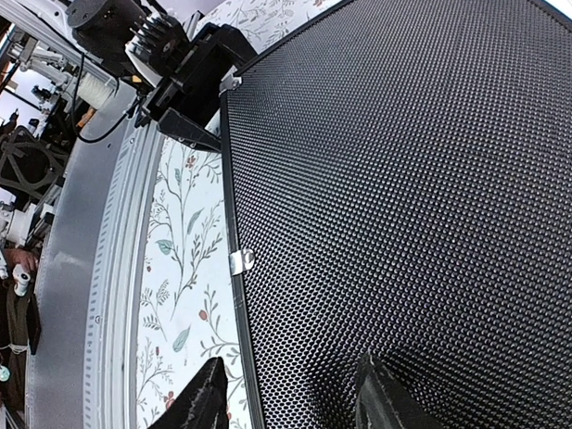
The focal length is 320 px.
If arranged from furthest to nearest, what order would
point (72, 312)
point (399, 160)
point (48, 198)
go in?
point (48, 198), point (72, 312), point (399, 160)

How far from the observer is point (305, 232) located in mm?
131

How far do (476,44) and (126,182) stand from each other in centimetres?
43.5

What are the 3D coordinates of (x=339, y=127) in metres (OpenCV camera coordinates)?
(0.025, -0.041, 0.144)

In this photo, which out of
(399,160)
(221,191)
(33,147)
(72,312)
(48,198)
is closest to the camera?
(399,160)

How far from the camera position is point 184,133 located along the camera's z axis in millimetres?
240

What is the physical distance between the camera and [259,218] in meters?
0.150

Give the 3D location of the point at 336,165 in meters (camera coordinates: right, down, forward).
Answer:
(0.022, -0.021, 0.136)

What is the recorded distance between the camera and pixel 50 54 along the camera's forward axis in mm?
910

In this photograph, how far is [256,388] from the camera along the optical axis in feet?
0.370

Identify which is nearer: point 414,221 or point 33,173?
point 414,221

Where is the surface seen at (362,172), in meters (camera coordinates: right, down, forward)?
(0.031, -0.017, 0.126)

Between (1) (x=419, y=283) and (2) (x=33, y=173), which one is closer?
(1) (x=419, y=283)

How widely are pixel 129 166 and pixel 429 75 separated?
0.423m

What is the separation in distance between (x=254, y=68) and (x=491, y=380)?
0.224 meters

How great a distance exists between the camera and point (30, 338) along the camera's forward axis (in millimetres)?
504

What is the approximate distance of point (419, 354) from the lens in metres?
0.087

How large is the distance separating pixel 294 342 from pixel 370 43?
0.159 metres

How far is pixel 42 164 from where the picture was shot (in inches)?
81.56

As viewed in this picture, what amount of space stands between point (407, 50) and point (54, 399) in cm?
64.1

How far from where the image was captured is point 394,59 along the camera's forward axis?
0.141 meters

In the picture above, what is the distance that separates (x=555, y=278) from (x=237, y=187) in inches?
5.87

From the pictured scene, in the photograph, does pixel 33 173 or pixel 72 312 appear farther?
pixel 33 173
